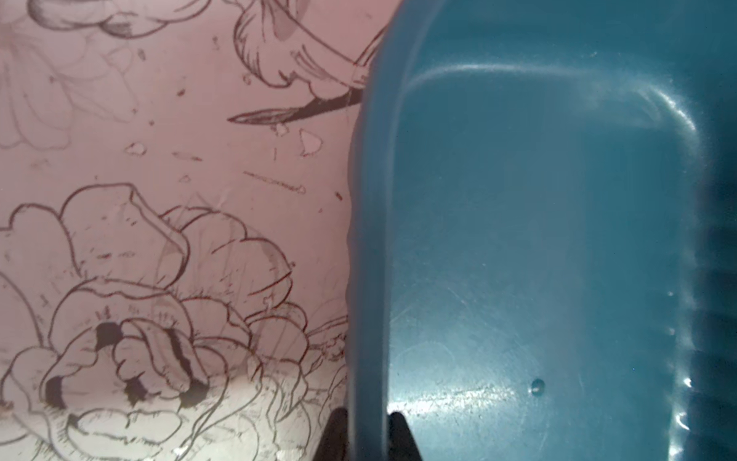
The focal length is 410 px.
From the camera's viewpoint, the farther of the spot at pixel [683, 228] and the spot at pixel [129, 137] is the spot at pixel [683, 228].
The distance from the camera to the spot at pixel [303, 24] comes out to 12 cm.
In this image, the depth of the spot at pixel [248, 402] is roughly 13 cm.
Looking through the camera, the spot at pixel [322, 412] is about 14 cm away.
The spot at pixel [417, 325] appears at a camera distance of 14 cm.
